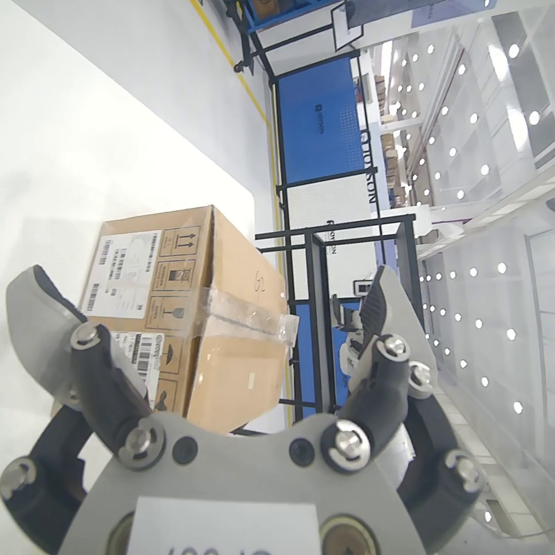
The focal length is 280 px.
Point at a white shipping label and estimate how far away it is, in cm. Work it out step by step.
Location: (119, 283)
Opposite edges: (112, 316), (129, 233)
Size in pixels = √((129 - 112)² + (316 - 233)²) = 85 px
Real size ≈ 9.7 cm
Depth = focal length · real size / size in pixels = 280 · 9.7 / 85 = 32.0 cm
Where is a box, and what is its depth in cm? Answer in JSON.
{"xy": [191, 302], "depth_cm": 26.1}
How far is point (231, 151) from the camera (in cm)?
230.8
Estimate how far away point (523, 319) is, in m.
3.976
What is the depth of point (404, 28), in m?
2.863
